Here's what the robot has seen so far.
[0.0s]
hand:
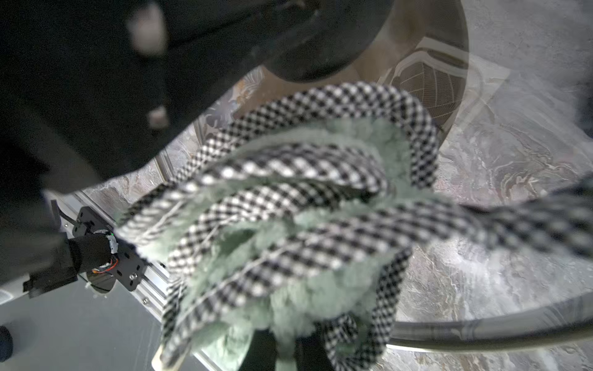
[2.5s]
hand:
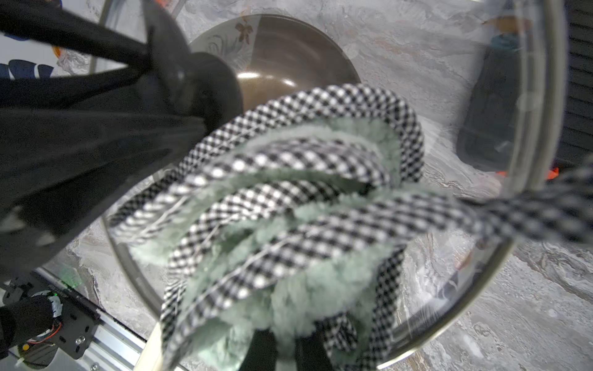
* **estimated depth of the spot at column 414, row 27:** 0.361 m.
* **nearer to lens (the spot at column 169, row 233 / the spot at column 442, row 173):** The spot at column 169, row 233.
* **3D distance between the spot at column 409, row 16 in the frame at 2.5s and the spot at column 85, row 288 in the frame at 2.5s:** 0.732 m.
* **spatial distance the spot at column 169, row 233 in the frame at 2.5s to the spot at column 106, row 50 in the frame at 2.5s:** 0.071 m.
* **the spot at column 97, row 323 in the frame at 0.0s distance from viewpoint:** 0.433 m.
